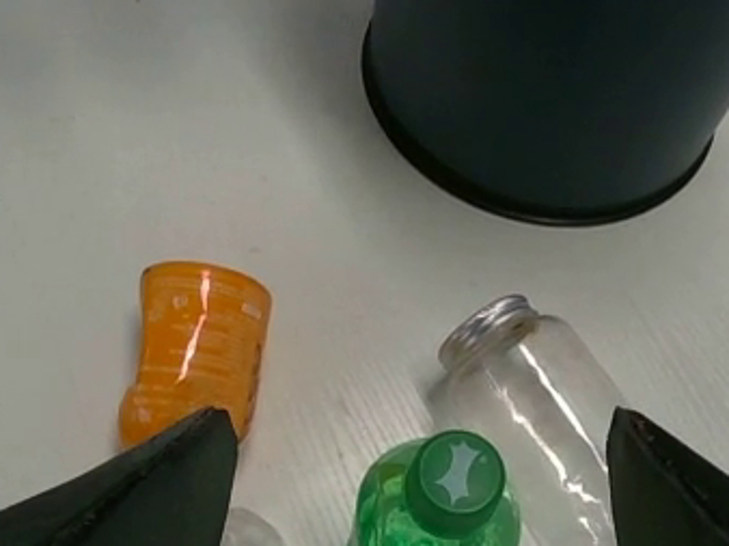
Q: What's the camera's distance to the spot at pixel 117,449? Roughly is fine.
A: Estimated at 41 cm.
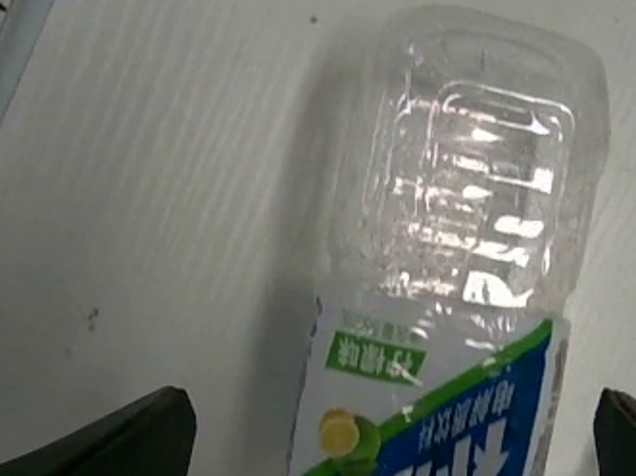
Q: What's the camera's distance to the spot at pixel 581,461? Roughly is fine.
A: Estimated at 23 cm.
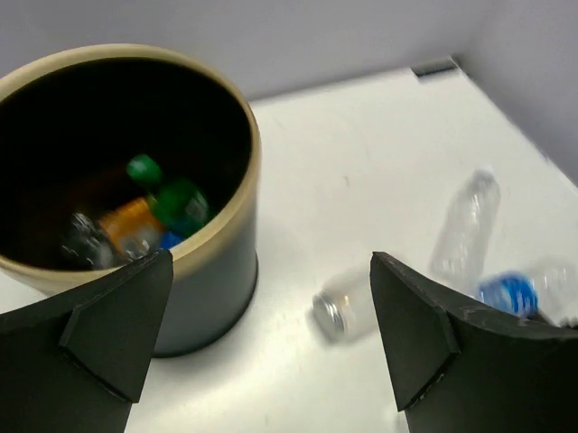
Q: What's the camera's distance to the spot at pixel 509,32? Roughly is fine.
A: Estimated at 71 cm.
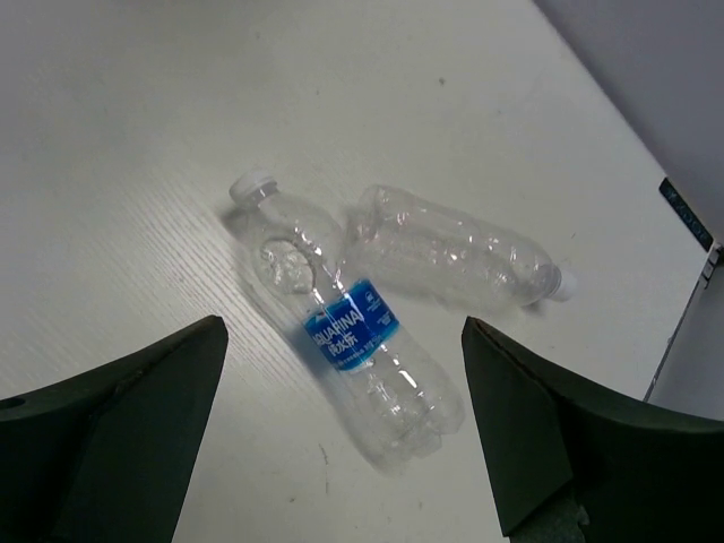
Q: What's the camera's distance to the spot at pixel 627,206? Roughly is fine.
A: Estimated at 53 cm.
